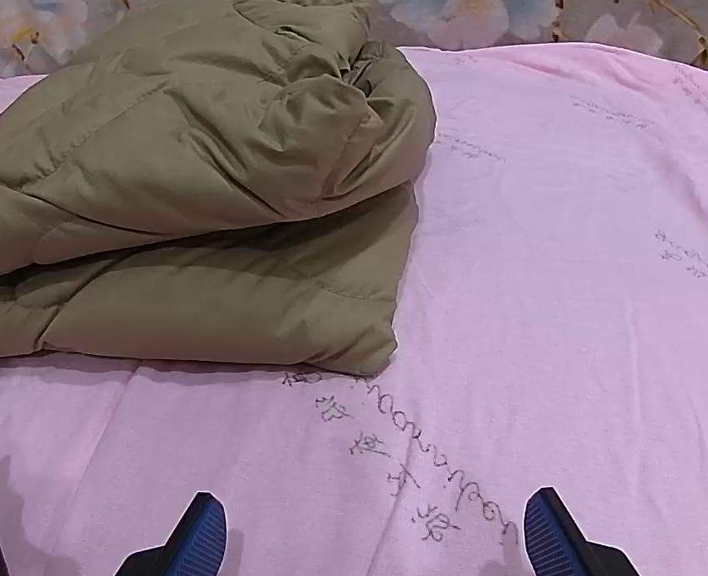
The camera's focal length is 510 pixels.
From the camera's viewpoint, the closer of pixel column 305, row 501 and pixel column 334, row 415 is pixel column 305, row 501.
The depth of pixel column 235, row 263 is 7 inches.
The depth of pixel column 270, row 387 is 7 inches.
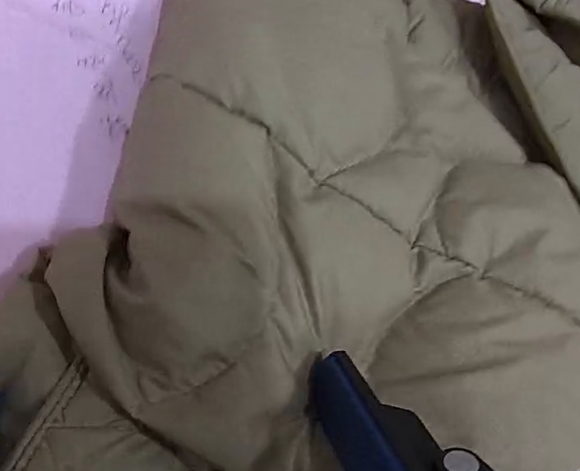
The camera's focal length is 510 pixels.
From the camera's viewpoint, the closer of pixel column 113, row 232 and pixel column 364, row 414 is pixel column 364, row 414.
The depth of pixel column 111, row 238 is 5 inches.
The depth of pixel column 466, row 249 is 6 inches.
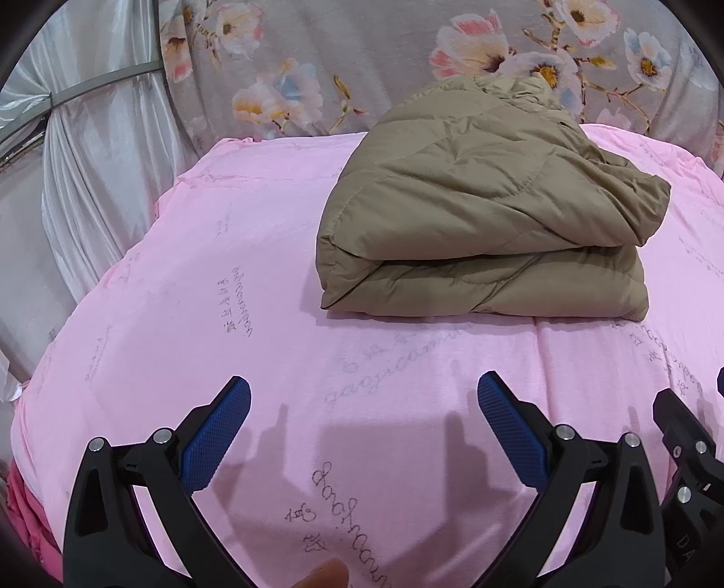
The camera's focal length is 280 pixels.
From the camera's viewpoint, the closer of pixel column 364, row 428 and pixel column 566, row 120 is pixel column 364, row 428.
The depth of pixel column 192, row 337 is 8 inches.
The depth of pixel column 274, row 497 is 4 inches.
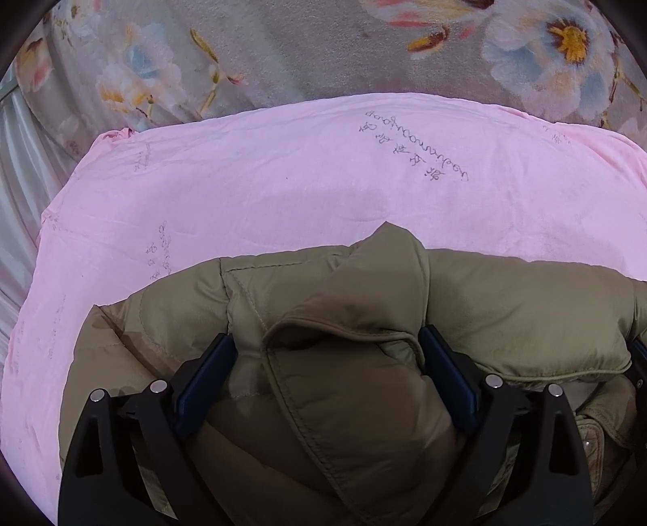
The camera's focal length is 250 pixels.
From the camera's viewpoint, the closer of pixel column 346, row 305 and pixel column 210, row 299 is pixel column 346, row 305.
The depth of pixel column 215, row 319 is 4 inches.
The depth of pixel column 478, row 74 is 7 inches.
